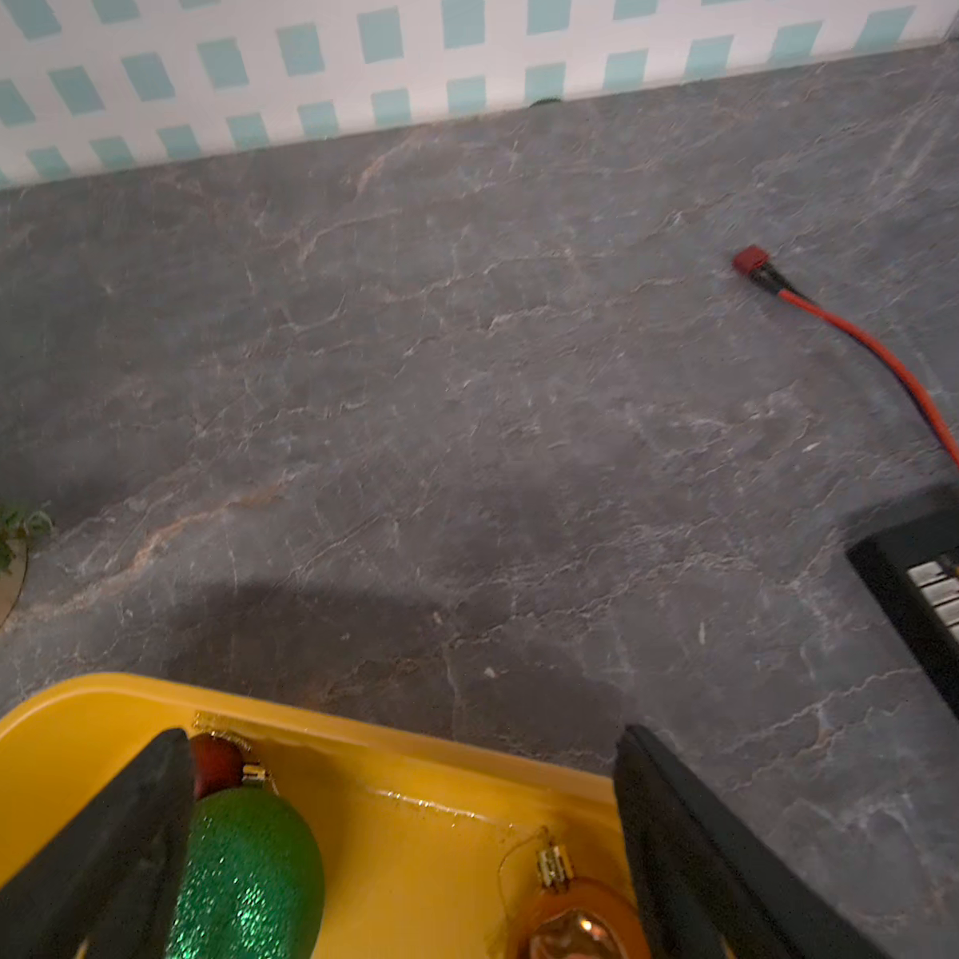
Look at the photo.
> Measure how far the orange-gold ball near column 569, row 927 sits above or below the gripper's centerline in the wrist view. (in millimetres) Format: JSON Positive means up.
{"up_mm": -90}
> What advance is still needed to bring the fingertips level with the orange-gold ball near column 569, row 927, in millimetres? Format: JSON
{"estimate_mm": 20}
> Side offset from my fingertips to the orange-gold ball near column 569, row 927, in millimetres? Format: JSON Use signs: + is right.
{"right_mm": 41}
